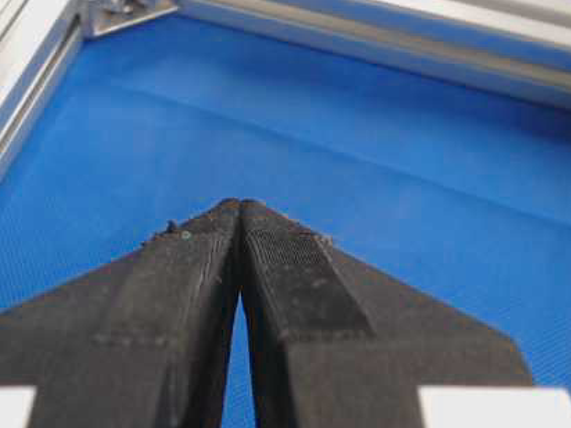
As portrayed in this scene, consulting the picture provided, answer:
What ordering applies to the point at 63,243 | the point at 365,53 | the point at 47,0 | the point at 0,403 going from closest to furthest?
the point at 0,403
the point at 63,243
the point at 47,0
the point at 365,53

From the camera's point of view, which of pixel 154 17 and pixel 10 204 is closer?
pixel 10 204

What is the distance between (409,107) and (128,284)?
248mm

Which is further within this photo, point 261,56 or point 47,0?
point 261,56

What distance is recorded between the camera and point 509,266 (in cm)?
29.1

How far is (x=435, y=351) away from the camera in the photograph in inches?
2.98

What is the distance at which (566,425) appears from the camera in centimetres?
6.8

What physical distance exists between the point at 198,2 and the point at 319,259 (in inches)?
9.79

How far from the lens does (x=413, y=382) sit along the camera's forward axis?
0.236 ft

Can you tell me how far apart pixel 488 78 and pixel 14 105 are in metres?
0.173

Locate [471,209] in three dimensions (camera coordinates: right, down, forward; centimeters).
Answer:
(6.3, -0.1, 30.4)

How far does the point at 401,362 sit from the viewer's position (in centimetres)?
7.4

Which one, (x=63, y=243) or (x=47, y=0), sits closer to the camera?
(x=63, y=243)

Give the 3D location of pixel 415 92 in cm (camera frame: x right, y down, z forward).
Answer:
(4.9, -4.6, 33.7)

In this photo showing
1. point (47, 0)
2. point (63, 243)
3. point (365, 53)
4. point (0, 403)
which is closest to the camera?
point (0, 403)

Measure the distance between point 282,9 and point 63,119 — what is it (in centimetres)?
9.5

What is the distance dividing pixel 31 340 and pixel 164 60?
0.869 ft

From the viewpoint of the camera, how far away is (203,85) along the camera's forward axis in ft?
1.066

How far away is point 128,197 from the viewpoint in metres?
0.289

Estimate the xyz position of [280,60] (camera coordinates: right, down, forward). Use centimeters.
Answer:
(-0.2, -5.9, 33.8)

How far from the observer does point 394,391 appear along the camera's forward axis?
71 millimetres

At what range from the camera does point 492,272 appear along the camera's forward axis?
0.289 meters

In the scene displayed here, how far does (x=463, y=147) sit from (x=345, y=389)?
26.1cm
